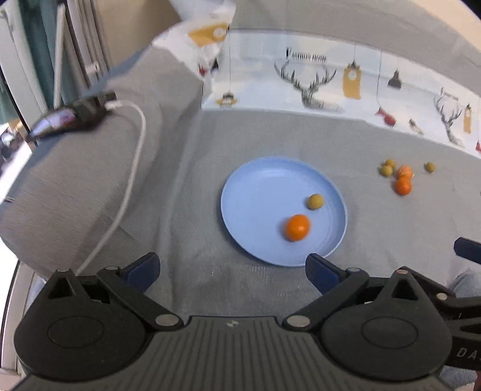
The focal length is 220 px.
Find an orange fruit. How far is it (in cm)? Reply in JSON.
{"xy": [298, 226], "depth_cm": 29.5}
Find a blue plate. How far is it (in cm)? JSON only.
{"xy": [268, 190], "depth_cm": 35.4}
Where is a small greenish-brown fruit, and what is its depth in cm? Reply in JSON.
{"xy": [316, 201], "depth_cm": 32.9}
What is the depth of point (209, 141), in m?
0.440
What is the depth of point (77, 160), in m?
0.191
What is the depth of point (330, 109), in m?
0.522
